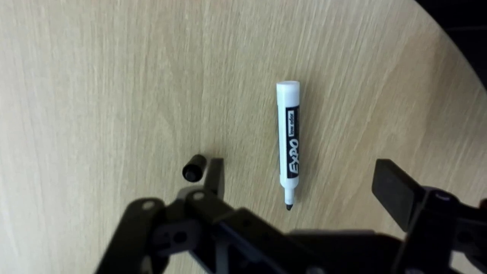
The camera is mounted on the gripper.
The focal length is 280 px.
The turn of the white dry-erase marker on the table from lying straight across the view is 86°.
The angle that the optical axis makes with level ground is 69°.
